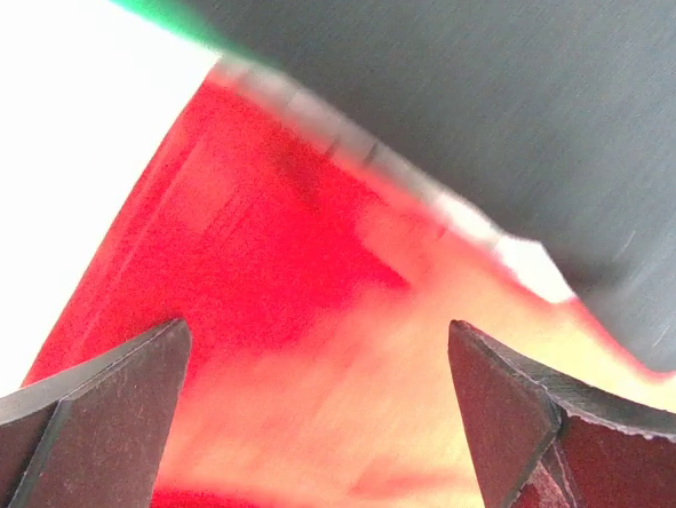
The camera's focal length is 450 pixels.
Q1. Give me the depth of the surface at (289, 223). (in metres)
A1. Around 0.157 metres.

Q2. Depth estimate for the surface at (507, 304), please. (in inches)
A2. Somewhere near 7.7 inches.

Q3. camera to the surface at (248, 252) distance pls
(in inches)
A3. 6.1 inches or so.

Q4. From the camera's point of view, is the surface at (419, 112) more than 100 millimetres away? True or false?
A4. True

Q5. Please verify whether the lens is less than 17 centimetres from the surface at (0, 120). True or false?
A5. True

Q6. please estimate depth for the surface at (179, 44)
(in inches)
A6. 5.2 inches, roughly.

